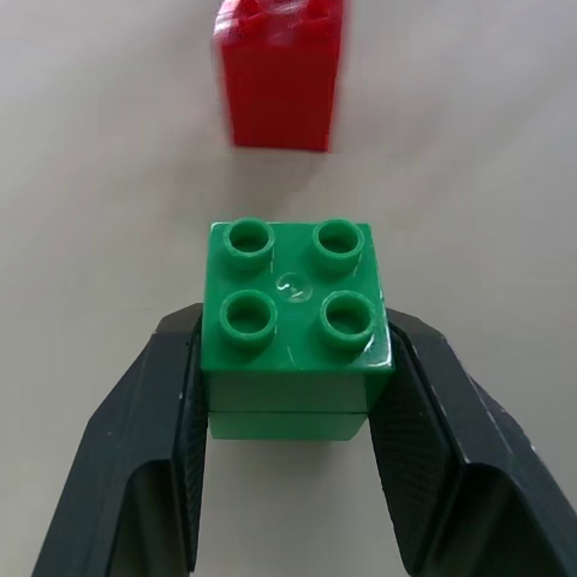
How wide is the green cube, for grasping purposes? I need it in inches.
Around 1.2 in.
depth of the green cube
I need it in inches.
Around 3.1 in.
